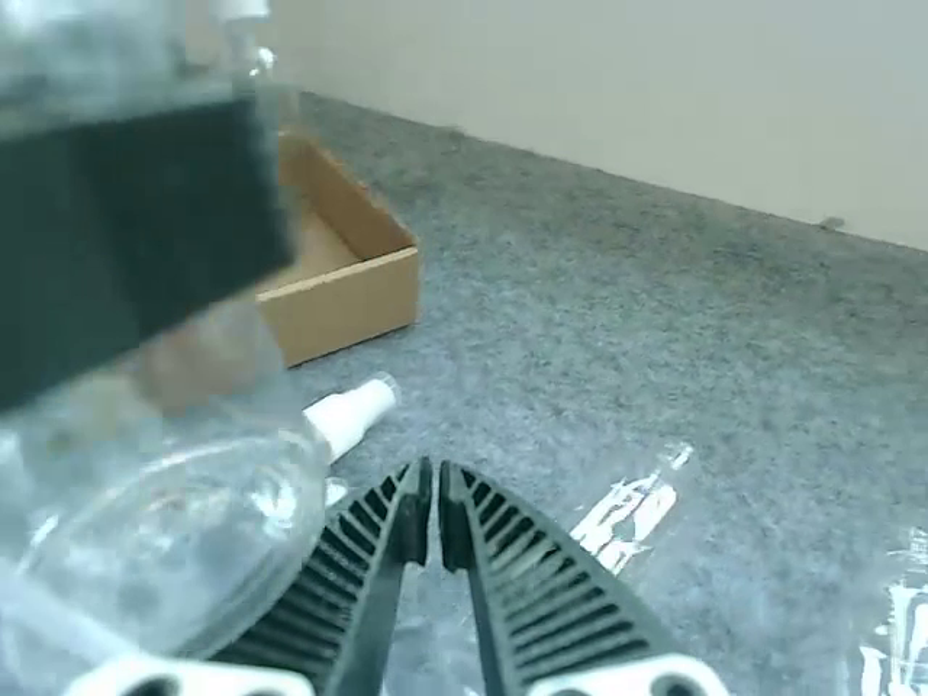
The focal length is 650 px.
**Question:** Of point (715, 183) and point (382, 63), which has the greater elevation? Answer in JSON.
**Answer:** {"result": "point (382, 63)"}

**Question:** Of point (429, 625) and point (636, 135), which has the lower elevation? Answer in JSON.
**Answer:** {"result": "point (429, 625)"}

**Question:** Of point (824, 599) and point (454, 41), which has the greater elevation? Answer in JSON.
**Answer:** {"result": "point (454, 41)"}

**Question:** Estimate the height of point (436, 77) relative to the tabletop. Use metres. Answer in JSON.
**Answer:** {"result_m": 0.05}

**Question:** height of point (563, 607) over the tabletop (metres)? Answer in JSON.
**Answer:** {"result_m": 0.12}

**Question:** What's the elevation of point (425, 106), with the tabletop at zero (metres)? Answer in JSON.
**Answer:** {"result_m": 0.03}

